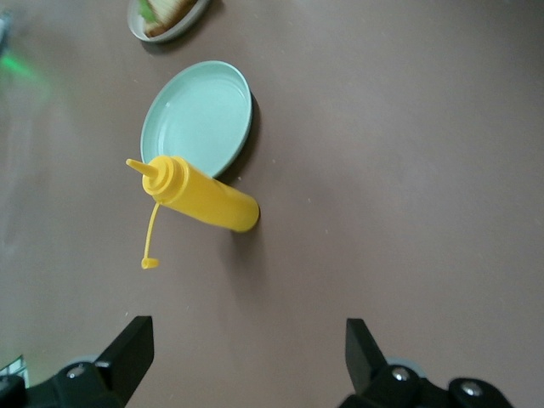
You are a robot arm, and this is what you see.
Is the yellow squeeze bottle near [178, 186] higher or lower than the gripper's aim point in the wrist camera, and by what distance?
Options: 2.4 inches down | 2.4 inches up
2.4 inches up

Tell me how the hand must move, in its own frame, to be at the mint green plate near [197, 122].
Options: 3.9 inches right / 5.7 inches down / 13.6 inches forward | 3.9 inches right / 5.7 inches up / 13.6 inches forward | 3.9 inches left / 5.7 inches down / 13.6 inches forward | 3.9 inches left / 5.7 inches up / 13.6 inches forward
3.9 inches left / 5.7 inches up / 13.6 inches forward

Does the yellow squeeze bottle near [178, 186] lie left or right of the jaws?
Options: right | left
left

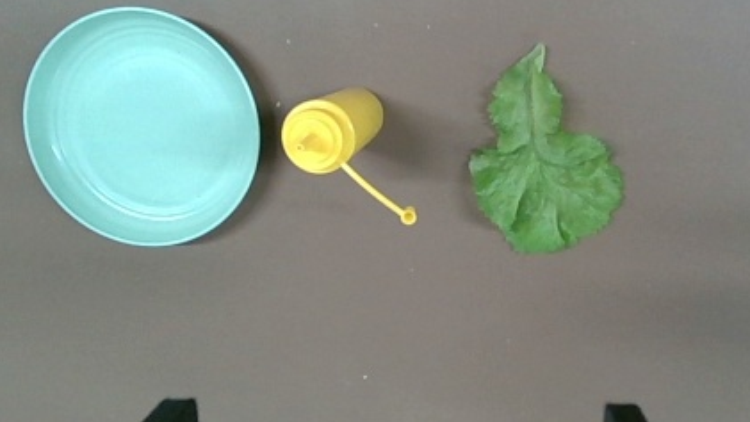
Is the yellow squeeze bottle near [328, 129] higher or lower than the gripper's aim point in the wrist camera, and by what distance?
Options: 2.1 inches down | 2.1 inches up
2.1 inches up

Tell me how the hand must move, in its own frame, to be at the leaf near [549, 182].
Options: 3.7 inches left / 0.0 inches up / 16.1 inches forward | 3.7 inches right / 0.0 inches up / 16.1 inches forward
3.7 inches right / 0.0 inches up / 16.1 inches forward

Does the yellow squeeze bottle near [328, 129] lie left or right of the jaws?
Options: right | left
left

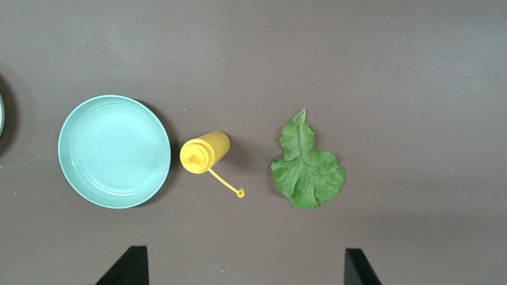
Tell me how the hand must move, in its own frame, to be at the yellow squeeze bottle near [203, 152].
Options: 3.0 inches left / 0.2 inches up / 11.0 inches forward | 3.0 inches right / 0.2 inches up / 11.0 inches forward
3.0 inches left / 0.2 inches up / 11.0 inches forward

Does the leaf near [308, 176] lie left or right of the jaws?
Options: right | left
right

